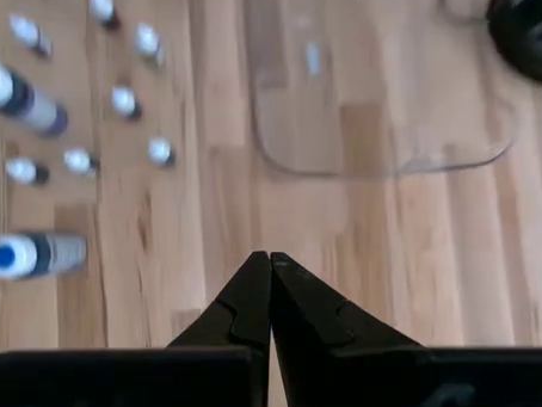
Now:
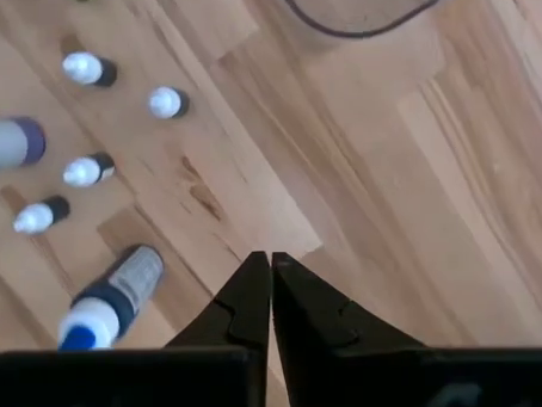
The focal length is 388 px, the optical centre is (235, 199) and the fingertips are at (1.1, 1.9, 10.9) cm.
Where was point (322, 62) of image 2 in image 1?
[270, 187]
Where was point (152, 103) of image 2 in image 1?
[151, 146]
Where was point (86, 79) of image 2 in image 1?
[120, 109]
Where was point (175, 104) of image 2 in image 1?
[165, 156]
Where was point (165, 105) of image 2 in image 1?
[158, 152]
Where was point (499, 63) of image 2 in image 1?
[376, 244]
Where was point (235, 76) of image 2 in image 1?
[212, 163]
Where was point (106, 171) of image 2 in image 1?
[92, 170]
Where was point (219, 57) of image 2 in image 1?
[209, 145]
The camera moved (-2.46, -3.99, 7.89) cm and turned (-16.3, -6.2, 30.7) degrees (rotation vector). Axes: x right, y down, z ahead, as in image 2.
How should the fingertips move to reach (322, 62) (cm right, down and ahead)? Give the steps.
Match in image 1: (270, 187)
Lens distortion: small
With the camera's turn undone = (270, 187) rotated by (16.3, 6.2, -30.7) degrees = (272, 47)
Shift in x = 272 − 322 = -50 px
Pixels from centre = 272 − 235 = 37 px
Depth = (focal length × move right − pixels from centre × move ahead) ÷ shift = (388 × (-2.46) − 37 × 7.89) ÷ (-50) = (-954.48 − 291.93) ÷ (-50) = -1246.41 ÷ (-50) = 24.9 cm
Right of the camera = (x − centre x) × depth ÷ focal length = (322 − 235) × 24.9 ÷ 388 = 5.6 cm
Down from the camera = (y − centre y) × depth ÷ focal length = (62 − 199) × 24.9 ÷ 388 = -8.8 cm
Offset = (right, down, depth) − fingertips = (5.6, -8.8, 24.9) − (1.1, 1.9, 10.9) = (4.5, -10.7, 14.0) cm
Between the fingers? no
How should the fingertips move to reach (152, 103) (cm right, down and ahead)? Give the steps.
Match in image 1: (151, 146)
Lens distortion: small
With the camera's turn undone = (151, 146) rotated by (16.3, 6.2, -30.7) degrees = (143, 77)
Shift in y = 77 − 103 = -26 px
Pixels from centre = 77 − 199 = -122 px
Depth = (focal length × move down − pixels from centre × move ahead) ÷ shift = (388 × (-3.99) − (-122) × 7.89) ÷ (-26) = (-1548.12 − (-962.58)) ÷ (-26) = -585.54 ÷ (-26) = 22.5 cm
Right of the camera = (x − centre x) × depth ÷ focal length = (152 − 235) × 22.5 ÷ 388 = -4.8 cm
Down from the camera = (y − centre y) × depth ÷ focal length = (103 − 199) × 22.5 ÷ 388 = -5.6 cm
Offset = (right, down, depth) − fingertips = (-4.8, -5.6, 22.5) − (1.1, 1.9, 10.9) = (-5.9, -7.5, 11.6) cm
Between the fingers? no
